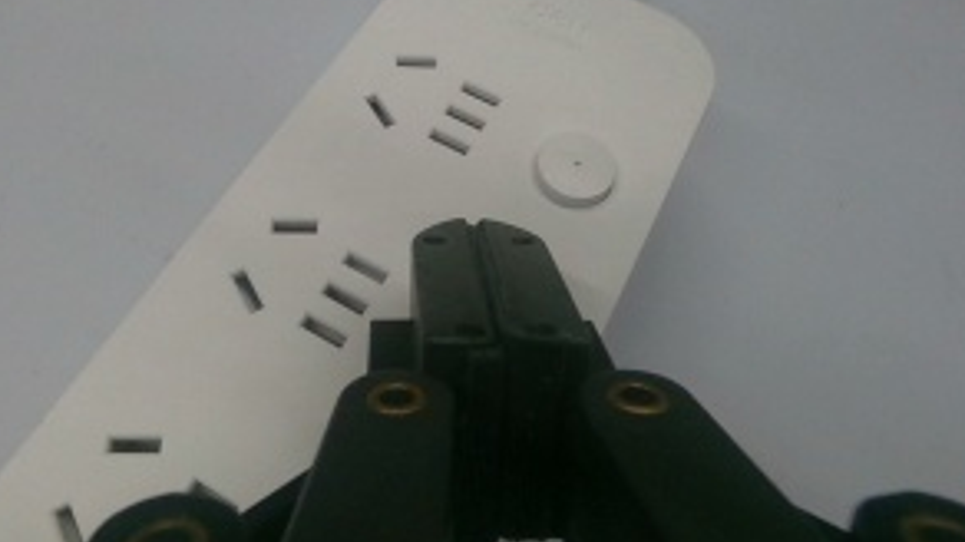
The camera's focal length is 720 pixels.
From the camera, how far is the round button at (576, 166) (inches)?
5.1

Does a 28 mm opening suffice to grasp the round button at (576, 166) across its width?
yes

